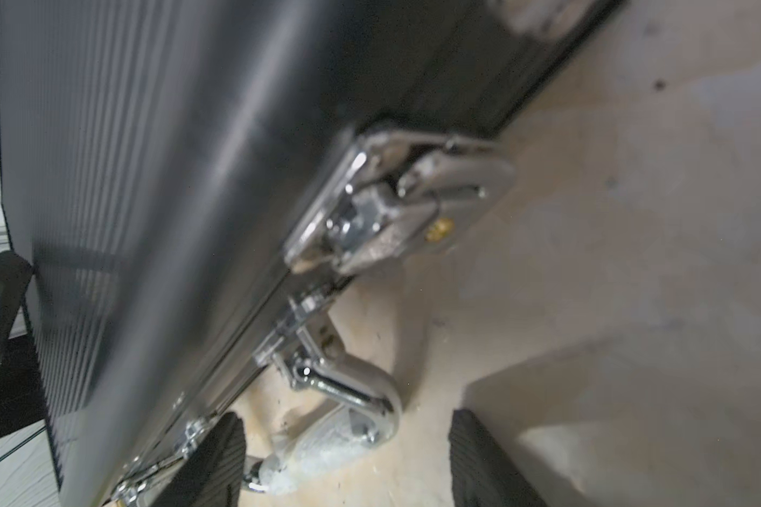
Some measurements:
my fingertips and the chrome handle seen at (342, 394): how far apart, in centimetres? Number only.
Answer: 0.7
